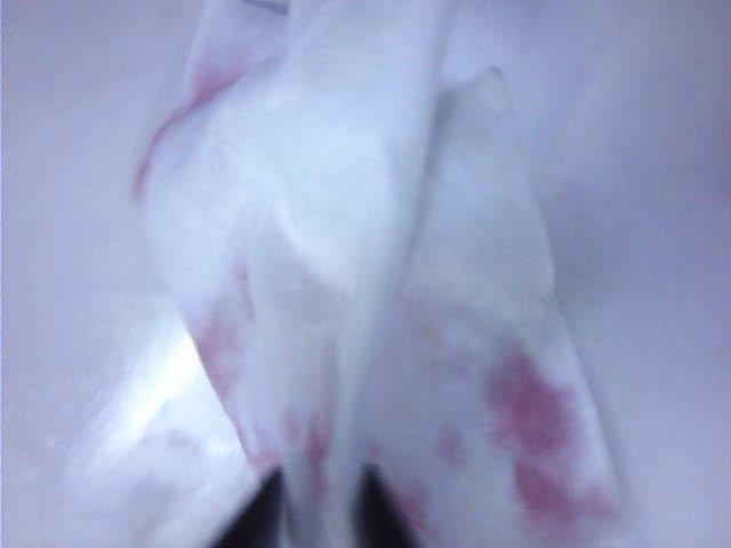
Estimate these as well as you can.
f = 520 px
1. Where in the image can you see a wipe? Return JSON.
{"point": [377, 285]}
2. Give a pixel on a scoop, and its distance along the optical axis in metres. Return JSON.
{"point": null, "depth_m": null}
